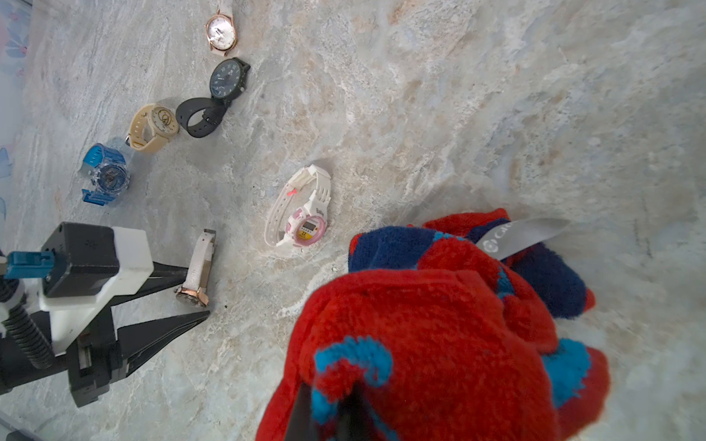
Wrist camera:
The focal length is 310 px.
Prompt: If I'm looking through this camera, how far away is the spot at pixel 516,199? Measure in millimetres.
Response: 194mm.

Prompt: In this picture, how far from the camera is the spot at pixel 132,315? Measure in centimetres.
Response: 33.8cm.

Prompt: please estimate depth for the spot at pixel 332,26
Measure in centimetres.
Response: 26.4cm.

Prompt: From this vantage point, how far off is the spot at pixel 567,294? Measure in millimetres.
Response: 158mm.

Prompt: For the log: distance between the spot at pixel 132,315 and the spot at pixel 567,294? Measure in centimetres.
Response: 40.6cm.

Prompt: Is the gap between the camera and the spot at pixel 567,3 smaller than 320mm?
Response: Yes.

